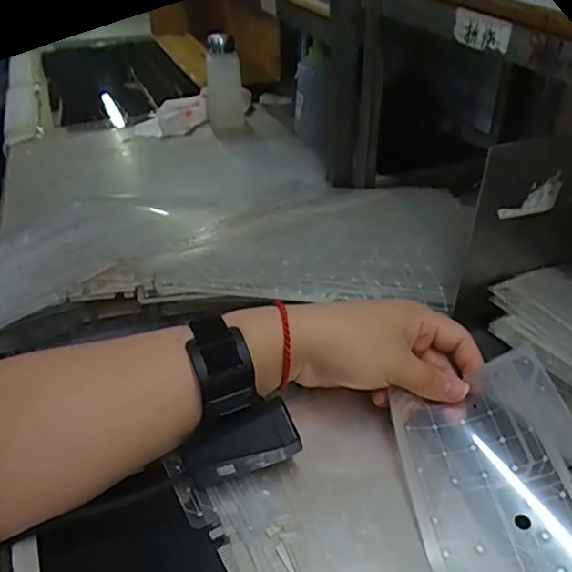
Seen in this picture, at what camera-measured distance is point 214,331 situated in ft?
1.18

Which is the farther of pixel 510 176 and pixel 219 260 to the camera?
pixel 219 260

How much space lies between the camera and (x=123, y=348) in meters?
0.35

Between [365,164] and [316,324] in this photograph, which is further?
[365,164]

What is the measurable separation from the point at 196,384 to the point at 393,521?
0.14 meters

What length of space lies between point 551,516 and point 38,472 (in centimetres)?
29.6

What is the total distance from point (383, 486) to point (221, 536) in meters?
0.10

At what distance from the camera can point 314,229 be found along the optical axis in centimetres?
49.5

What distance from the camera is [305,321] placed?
35.7cm

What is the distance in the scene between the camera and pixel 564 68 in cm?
35.4

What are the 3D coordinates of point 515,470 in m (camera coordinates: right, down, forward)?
(0.141, 0.114, 0.341)

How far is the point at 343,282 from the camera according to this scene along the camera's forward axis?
0.46m

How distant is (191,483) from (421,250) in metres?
0.28

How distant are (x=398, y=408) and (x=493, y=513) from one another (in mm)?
85

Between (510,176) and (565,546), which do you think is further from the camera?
(510,176)

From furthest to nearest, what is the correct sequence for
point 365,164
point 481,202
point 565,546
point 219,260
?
1. point 365,164
2. point 219,260
3. point 481,202
4. point 565,546

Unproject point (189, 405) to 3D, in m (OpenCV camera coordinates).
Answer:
(-0.061, 0.076, 0.350)

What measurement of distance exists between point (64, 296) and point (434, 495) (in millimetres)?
291

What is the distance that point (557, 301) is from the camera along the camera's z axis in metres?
0.44

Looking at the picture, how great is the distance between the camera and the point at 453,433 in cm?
36.7

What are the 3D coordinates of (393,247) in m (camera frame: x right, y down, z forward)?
(0.096, -0.034, 0.490)

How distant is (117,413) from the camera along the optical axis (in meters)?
0.33

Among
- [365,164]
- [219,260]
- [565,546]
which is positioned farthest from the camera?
[365,164]
